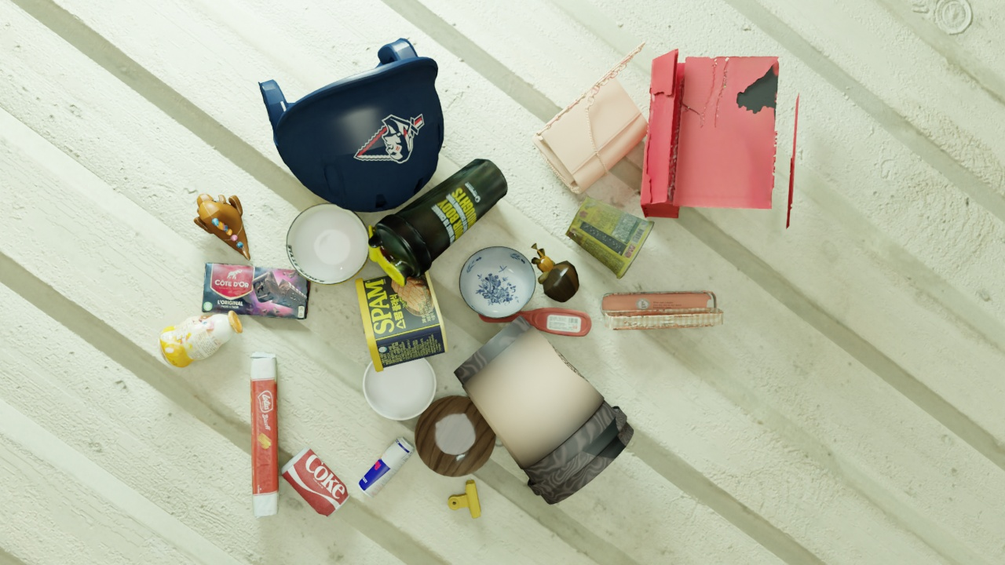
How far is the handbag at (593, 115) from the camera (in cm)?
102.7
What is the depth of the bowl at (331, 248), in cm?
104.5
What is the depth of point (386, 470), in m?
1.045
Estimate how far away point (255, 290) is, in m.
1.049
